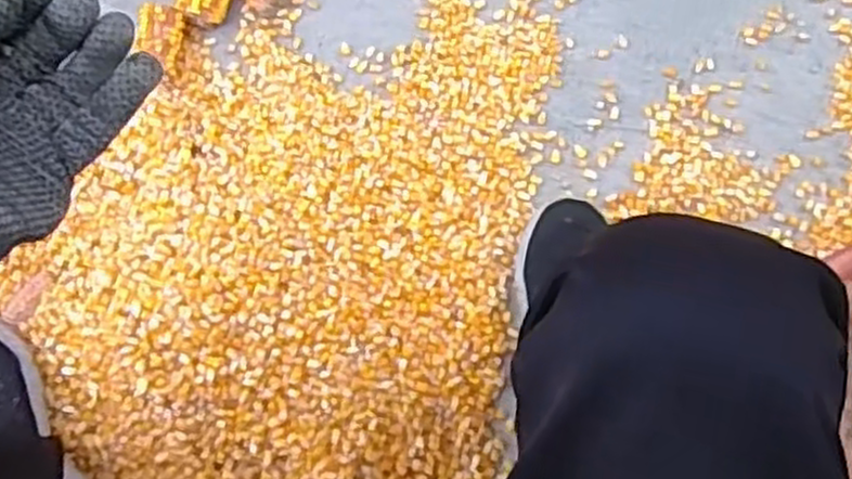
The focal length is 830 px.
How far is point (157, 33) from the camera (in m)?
0.758
